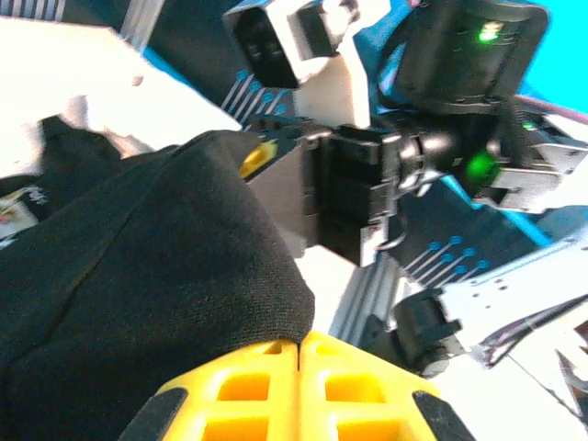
Input: Less than 5.6 inches from the camera: is that where point column 476, row 85 is?
Output: no
Input: Point column 227, row 358 and point column 219, row 149: which is further from the camera?
Output: point column 219, row 149
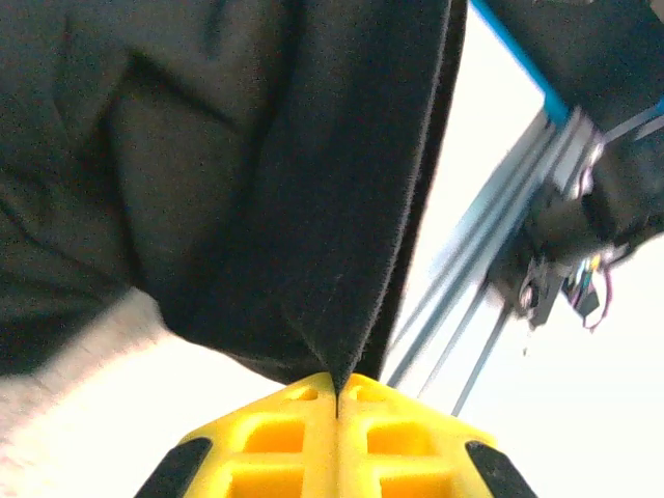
Input: Less than 20 inches from the camera: is that where point column 657, row 188 is?
Output: yes
Input: Point column 143, row 346 and point column 613, row 122: which is further from the camera?
Output: point column 613, row 122
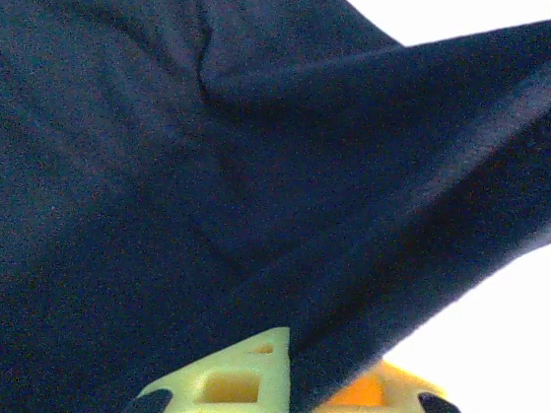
Input: Less than 13 inches from the camera: is that where point column 203, row 306 is?
Output: yes
Input: Point column 56, row 275 and point column 427, row 18: which is further from the camera?
Output: point column 427, row 18
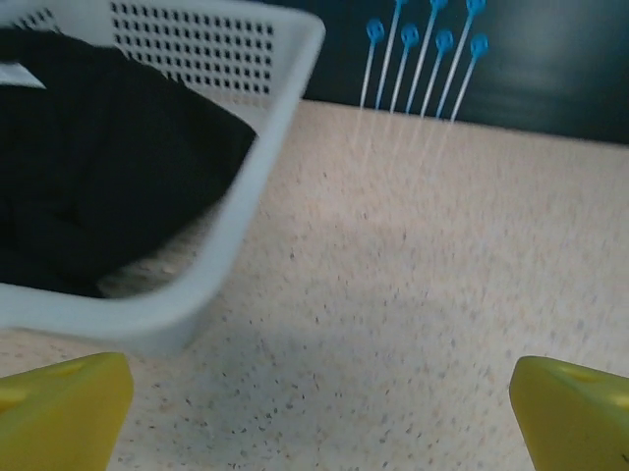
Input: Less than 8 inches from the camera: is that where point column 511, row 123 is?
Output: no
Input: Point column 38, row 314 and point column 497, row 342: which is further from the camera?
Output: point column 497, row 342
